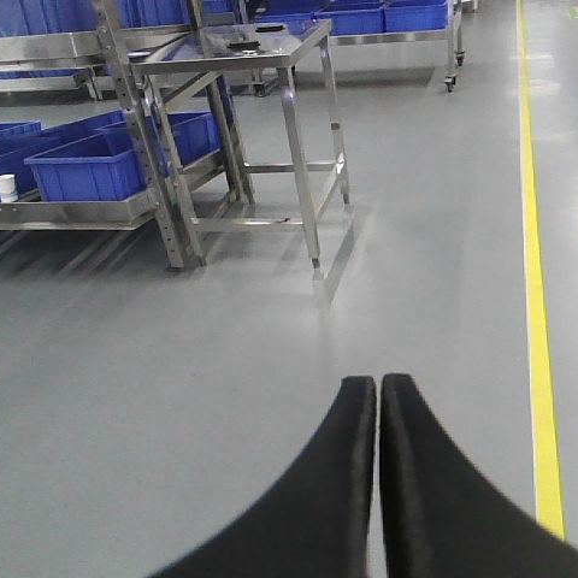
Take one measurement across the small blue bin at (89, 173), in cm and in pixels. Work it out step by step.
True size ≈ 35.5 cm
Edges: (40, 191), (136, 157)
Size in pixels = √((136 - 40)² + (191 - 157)²) = 102 px
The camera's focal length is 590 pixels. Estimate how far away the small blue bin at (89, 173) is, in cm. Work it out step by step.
Depth = focal length × true size / size in pixels = 590 × 35.5 / 102 = 205.3 cm
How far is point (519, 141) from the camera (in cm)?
317.8
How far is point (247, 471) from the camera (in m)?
1.278
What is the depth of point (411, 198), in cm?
268.8
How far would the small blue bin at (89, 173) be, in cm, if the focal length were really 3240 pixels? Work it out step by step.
Depth = focal length × true size / size in pixels = 3240 × 35.5 / 102 = 1127.6 cm
